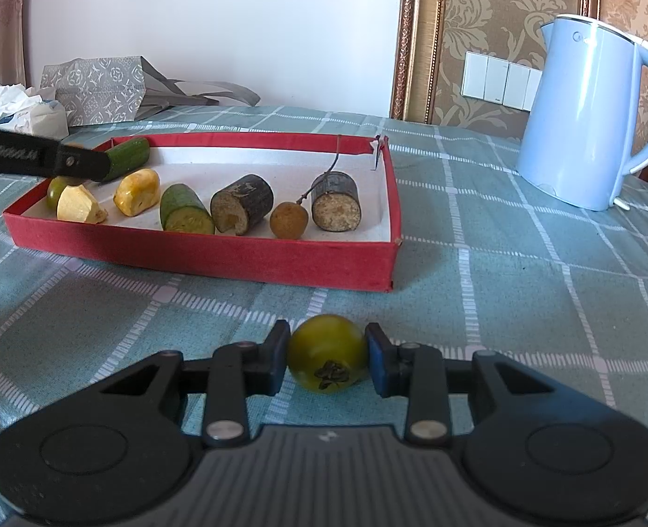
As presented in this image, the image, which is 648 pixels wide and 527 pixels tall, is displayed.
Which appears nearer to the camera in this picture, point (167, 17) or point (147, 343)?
point (147, 343)

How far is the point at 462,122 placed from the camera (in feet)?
1.98

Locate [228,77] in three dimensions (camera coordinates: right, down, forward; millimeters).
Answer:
(-230, -440, 724)

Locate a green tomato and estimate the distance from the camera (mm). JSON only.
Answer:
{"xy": [326, 352], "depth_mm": 123}

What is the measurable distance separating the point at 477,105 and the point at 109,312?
674 millimetres

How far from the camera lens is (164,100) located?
0.55 m

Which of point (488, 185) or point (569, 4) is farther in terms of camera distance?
point (569, 4)

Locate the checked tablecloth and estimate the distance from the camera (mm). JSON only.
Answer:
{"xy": [524, 286], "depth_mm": 215}

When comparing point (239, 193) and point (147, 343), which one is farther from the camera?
point (239, 193)

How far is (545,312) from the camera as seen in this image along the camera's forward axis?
0.19m

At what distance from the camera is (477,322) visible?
0.620 feet

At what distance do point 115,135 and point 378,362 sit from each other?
553 millimetres

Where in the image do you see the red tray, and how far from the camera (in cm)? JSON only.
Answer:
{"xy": [206, 249], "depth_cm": 18.9}

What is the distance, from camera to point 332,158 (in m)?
0.34

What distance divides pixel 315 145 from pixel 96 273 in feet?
0.78

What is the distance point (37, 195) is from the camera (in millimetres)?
237

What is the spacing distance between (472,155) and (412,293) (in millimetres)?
312

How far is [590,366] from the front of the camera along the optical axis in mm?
156

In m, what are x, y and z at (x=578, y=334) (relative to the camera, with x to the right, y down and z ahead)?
(0.163, 0.048, 0.176)

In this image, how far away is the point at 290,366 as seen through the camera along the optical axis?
0.13 m
